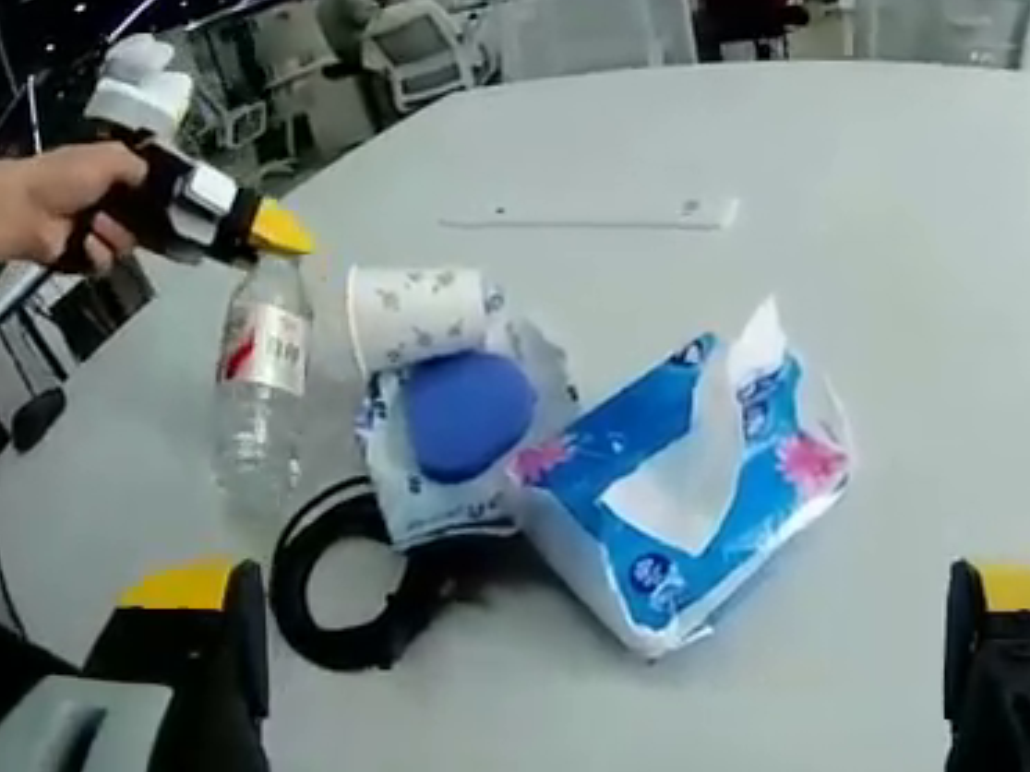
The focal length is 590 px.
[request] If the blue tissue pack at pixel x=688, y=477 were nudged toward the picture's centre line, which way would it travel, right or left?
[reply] left
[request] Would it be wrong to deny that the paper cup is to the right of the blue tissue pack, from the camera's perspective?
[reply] no
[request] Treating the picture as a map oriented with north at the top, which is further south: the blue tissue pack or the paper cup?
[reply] the blue tissue pack
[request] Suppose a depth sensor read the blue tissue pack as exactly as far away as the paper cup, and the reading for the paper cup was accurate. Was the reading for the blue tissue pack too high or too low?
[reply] too high
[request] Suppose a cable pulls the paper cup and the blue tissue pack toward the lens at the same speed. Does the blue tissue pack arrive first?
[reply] yes
